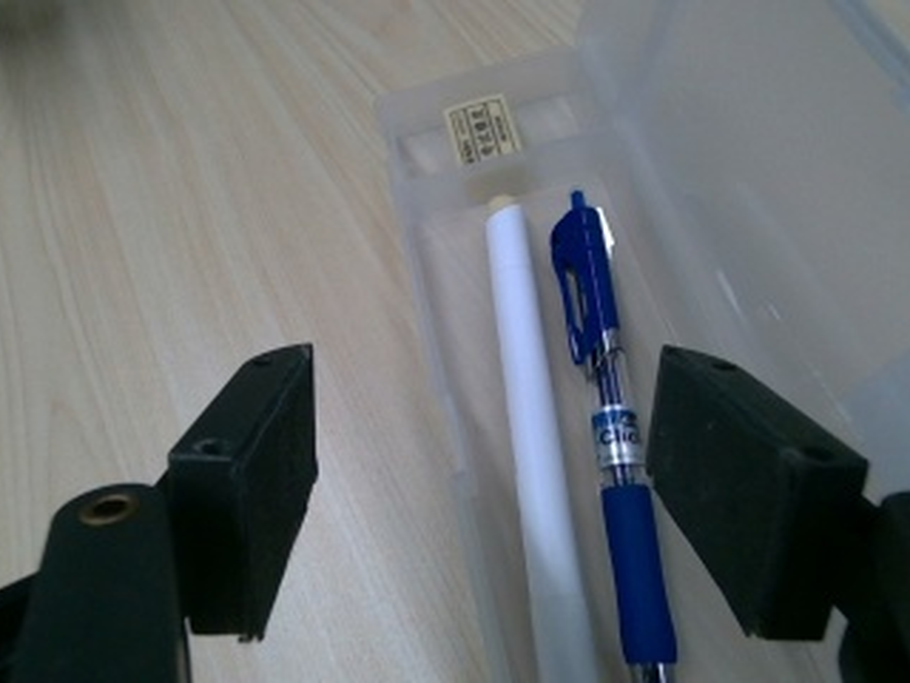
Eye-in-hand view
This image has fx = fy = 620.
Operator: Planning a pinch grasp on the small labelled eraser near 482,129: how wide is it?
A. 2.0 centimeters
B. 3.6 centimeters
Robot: A
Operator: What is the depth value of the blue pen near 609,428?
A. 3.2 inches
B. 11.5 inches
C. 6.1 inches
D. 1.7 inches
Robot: C
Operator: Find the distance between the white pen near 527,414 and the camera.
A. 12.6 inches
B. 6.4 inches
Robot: B
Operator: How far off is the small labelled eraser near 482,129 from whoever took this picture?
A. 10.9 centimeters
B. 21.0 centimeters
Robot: B
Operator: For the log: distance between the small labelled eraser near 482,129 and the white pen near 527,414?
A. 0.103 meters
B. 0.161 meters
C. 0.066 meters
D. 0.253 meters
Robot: A
